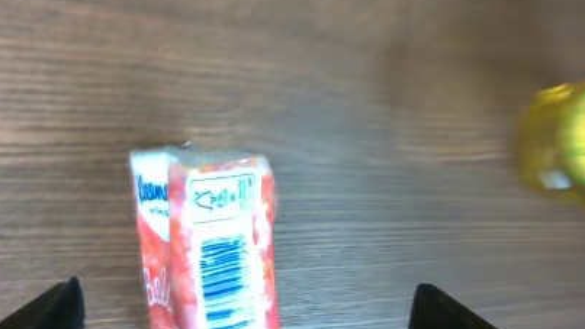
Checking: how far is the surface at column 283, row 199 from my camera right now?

18.7 centimetres.

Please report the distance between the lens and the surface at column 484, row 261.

24.7 centimetres.

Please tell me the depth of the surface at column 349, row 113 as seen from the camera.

19.7 centimetres.

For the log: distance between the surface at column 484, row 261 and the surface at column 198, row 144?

16.2 centimetres.

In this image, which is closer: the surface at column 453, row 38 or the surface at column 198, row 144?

The surface at column 198, row 144.

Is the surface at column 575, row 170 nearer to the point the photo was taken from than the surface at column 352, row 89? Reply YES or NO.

NO.

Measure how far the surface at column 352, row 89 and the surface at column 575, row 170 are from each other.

11.3 centimetres.

